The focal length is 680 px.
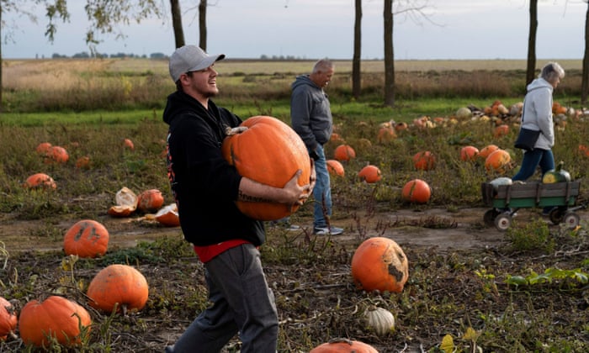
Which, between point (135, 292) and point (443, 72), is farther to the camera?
point (443, 72)

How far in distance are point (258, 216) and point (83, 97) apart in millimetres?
25625

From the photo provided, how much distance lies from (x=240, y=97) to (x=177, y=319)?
25.4 meters

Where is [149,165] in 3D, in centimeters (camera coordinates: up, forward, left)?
(19, 1249, 268)

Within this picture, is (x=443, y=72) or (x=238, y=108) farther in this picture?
(x=443, y=72)

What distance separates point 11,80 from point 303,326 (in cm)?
3870

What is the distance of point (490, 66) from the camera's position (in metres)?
76.1

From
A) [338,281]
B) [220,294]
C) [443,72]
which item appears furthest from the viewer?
[443,72]

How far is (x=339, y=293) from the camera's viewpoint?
5871 mm

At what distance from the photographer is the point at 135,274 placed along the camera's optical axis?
540cm

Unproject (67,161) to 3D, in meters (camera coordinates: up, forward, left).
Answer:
(0.30, 13.65, 4.58)

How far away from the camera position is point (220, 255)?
12.1 ft

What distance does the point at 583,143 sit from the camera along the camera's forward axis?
1250 centimetres

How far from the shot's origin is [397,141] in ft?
47.7

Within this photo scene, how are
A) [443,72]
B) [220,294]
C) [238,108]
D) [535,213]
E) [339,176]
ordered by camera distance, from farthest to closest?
1. [443,72]
2. [238,108]
3. [339,176]
4. [535,213]
5. [220,294]

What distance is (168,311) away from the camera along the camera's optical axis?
552 centimetres

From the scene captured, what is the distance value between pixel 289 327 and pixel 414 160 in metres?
7.95

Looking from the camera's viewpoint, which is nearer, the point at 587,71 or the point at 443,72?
the point at 587,71

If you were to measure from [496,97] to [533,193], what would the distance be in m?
24.7

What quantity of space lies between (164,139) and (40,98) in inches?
598

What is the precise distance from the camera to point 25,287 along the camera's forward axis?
5.75 m

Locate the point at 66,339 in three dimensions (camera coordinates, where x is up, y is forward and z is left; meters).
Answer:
(-1.11, 4.60, 1.56)

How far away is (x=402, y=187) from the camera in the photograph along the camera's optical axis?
435 inches
